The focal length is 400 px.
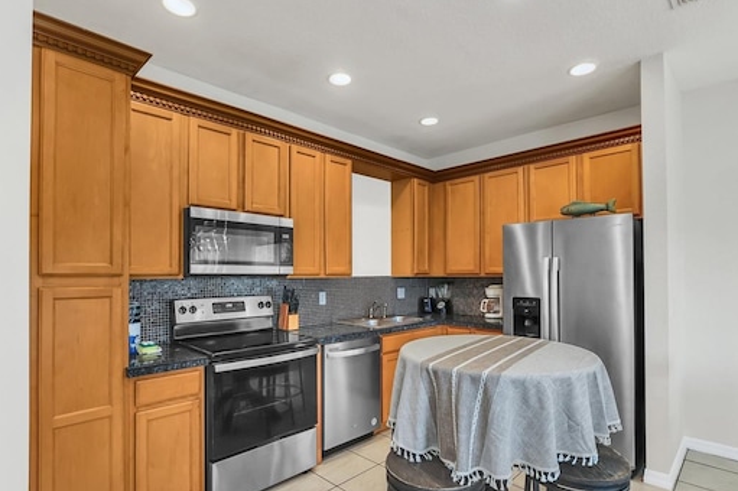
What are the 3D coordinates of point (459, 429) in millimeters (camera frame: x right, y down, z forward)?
(355, 722, 1519)

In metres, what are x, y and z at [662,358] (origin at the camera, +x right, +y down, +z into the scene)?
(1.89, 0.74, 2.56)

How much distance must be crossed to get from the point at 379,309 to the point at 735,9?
331 cm

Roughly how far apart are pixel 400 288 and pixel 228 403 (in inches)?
102

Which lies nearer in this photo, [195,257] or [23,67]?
[23,67]

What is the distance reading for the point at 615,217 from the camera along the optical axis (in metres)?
2.77

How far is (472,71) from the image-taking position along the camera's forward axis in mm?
2772

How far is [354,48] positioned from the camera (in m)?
2.47

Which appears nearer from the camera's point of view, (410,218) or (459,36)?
(459,36)

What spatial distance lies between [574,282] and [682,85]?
170 centimetres

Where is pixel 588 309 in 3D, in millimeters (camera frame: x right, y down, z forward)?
(1567, 466, 2847)

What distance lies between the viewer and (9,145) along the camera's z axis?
1.56 metres

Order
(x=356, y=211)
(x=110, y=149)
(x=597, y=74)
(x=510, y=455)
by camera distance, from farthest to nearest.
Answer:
(x=356, y=211) → (x=597, y=74) → (x=110, y=149) → (x=510, y=455)

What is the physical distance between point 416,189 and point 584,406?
310 centimetres

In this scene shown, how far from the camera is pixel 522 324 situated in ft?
10.5

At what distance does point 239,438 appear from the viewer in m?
2.31

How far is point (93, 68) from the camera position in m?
1.98

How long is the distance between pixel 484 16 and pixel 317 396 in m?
2.56

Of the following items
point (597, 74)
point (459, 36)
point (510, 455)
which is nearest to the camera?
point (510, 455)

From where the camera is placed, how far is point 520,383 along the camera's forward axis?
153 centimetres

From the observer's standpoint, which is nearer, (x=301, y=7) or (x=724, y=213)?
(x=301, y=7)

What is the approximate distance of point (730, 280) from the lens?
2986mm

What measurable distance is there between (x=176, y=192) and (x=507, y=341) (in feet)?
7.18
